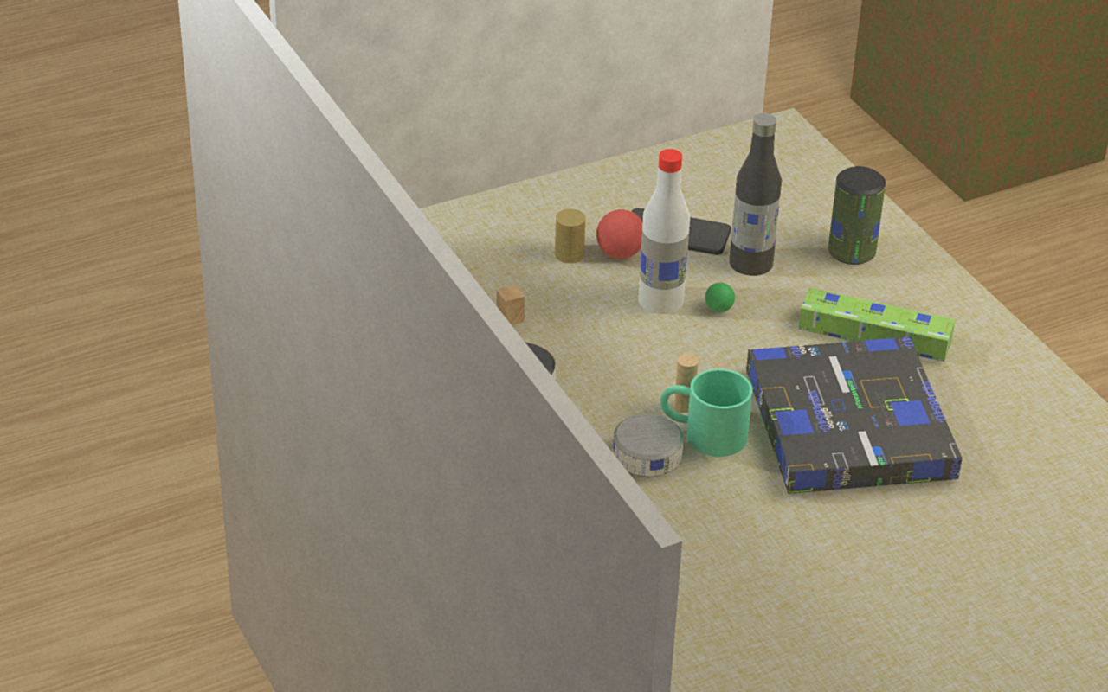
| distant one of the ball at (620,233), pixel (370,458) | The ball at (620,233). |
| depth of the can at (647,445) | 2.80 m. |
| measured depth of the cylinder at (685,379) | 2.87 m. |
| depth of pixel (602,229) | 3.12 m. |
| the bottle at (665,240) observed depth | 2.99 m. |
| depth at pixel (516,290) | 3.03 m. |
